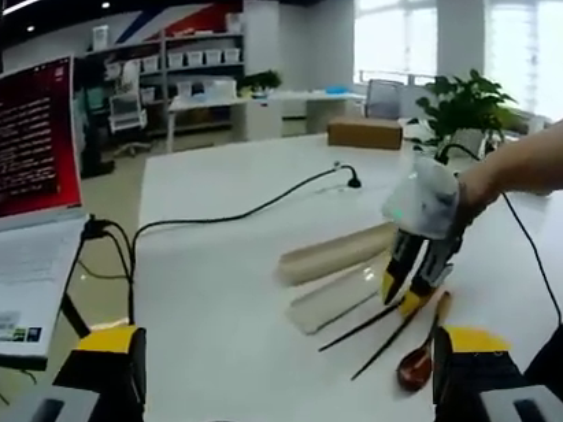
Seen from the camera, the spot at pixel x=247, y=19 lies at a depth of 4678 millimeters.
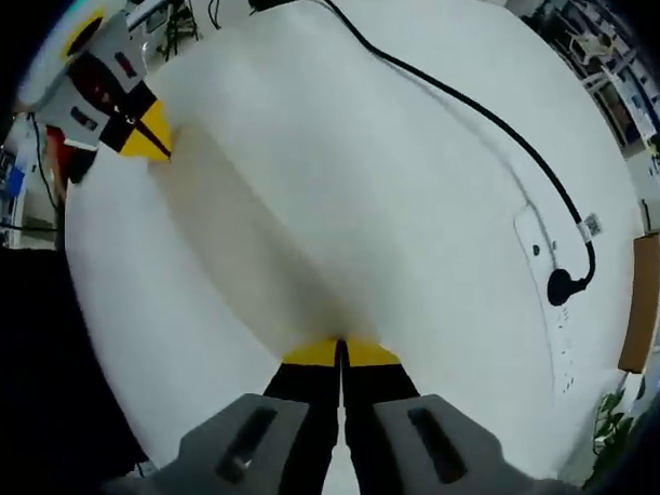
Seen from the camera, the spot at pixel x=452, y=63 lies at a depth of 169 millimeters.
